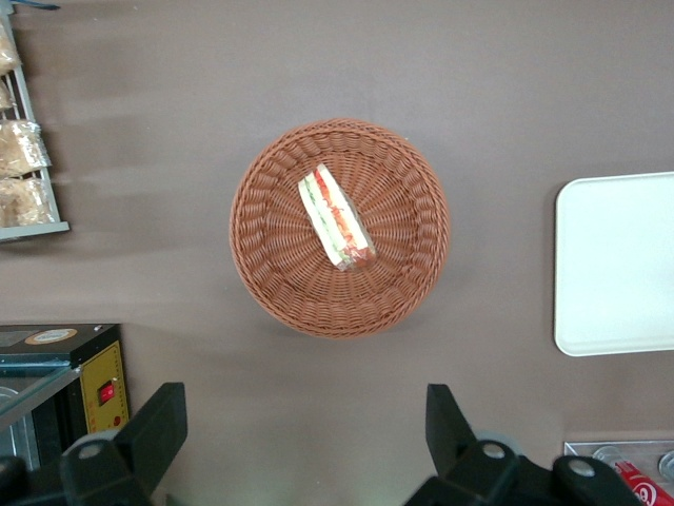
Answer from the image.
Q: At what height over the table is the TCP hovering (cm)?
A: approx. 44.4 cm
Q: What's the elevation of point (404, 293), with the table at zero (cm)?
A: approx. 3.5 cm
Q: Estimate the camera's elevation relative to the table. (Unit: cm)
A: approx. 59.7 cm
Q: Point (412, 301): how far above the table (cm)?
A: approx. 5.2 cm
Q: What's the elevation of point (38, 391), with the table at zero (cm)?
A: approx. 17.6 cm
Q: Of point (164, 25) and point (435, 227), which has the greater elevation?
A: point (435, 227)
